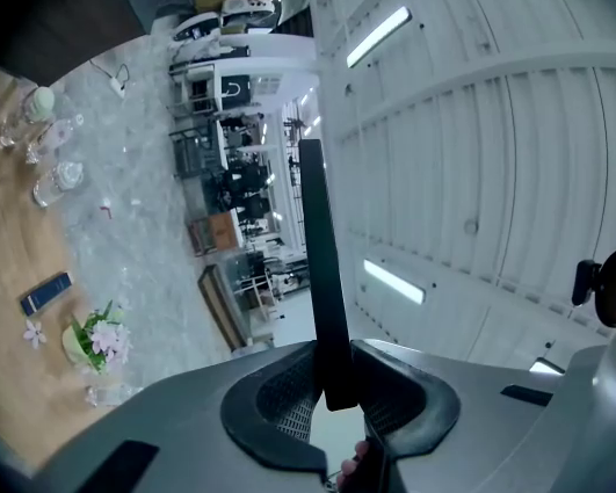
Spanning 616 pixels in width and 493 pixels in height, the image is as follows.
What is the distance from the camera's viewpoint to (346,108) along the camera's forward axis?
103.89 inches

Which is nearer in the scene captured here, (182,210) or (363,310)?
(182,210)

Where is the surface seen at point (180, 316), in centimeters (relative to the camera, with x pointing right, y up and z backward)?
(-139.5, -72.5, -164.3)

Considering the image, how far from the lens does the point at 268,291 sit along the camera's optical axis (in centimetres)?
395.4

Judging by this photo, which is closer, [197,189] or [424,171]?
[424,171]

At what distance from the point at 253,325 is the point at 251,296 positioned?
26.50 inches

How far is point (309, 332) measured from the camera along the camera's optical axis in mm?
3477

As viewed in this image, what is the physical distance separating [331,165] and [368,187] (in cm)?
101.7

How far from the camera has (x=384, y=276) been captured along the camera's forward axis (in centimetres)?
226.1

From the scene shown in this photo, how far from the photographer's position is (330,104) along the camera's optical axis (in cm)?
292.2

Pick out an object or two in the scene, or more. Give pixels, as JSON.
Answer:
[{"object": "phone", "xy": [44, 294]}]

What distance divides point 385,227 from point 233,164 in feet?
9.53

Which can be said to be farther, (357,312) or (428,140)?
(357,312)

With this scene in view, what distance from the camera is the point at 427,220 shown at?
1.78m

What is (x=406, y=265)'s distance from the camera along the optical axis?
7.339 feet

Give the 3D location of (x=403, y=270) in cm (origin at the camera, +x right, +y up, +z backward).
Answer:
(138.7, -35.4, -232.4)

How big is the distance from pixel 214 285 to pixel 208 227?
0.93 metres

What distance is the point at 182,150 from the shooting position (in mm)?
2295
